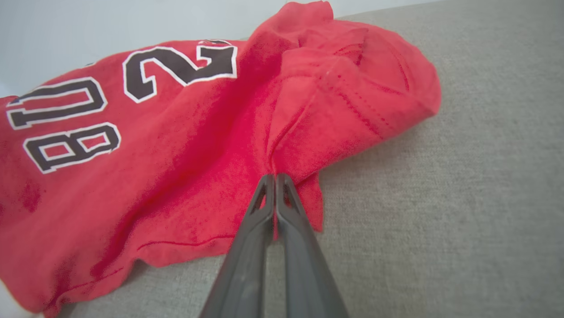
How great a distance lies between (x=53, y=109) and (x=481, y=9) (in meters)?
0.38

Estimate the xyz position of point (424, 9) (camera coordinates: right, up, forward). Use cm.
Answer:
(15.9, 16.6, 24.7)

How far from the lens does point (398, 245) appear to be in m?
0.09

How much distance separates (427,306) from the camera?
0.08 metres

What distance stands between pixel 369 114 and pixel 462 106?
2.66 inches

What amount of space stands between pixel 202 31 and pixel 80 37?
0.37m

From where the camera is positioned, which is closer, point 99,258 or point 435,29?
point 99,258

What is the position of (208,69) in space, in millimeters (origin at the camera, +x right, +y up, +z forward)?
(-47, 57, 145)

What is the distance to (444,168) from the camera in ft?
0.35

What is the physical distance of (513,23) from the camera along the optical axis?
0.602 ft

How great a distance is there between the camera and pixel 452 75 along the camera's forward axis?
150mm

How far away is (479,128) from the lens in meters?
0.12

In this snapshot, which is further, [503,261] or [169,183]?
[169,183]

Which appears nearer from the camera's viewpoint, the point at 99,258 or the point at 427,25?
the point at 99,258

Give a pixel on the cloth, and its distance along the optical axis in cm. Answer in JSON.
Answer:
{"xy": [175, 144], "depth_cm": 12.6}

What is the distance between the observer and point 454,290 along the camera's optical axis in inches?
3.07

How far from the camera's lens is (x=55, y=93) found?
0.15 m

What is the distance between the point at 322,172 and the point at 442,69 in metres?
0.12
